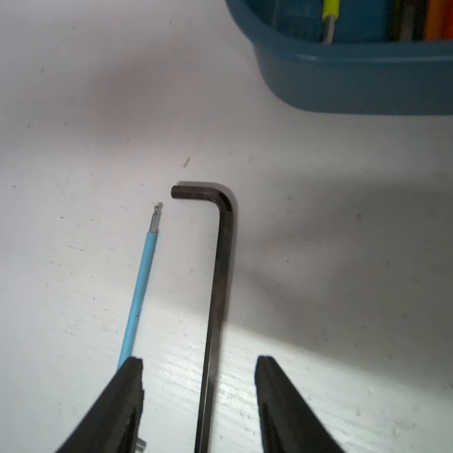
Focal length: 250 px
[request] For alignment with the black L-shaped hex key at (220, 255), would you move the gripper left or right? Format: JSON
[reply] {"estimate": "right"}
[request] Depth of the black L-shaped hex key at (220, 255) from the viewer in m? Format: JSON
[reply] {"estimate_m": 0.15}
